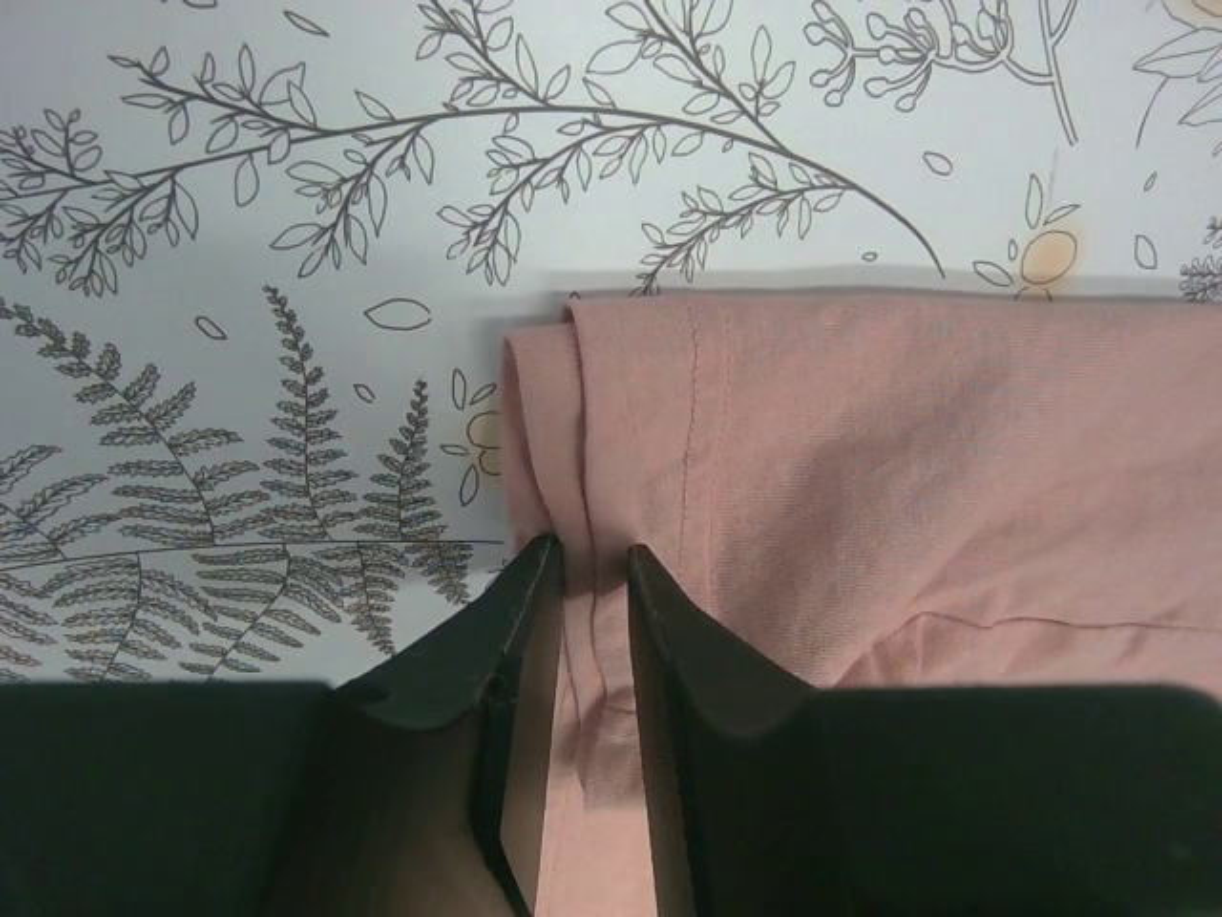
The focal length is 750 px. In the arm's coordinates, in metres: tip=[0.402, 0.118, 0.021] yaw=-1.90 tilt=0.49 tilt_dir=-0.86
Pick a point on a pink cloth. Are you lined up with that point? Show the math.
Pink cloth: pixel (902, 488)
Going straight down, the gripper lands at: (589, 555)
Offset right in the image: about 0.063 m
Offset up in the image: about 0.012 m
Image right, in the arm's axes = (cos(yaw), sin(yaw)) = (cos(-1.90), sin(-1.90)) = (-0.323, -0.946)
Image up, in the arm's axes = (-sin(yaw), cos(yaw)) = (0.946, -0.323)
Move = offset right * image right + offset up * image up = 0.063 * (-0.323, -0.946) + 0.012 * (0.946, -0.323) = (-0.009, -0.063) m
Target = tip + move = (0.402, 0.118) + (-0.009, -0.063) = (0.393, 0.055) m
Distance to move = sqrt((-0.009)^2 + (-0.063)^2) = 0.064 m
Lined up (within 0.02 m)? 0.064 >= 0.02, so no
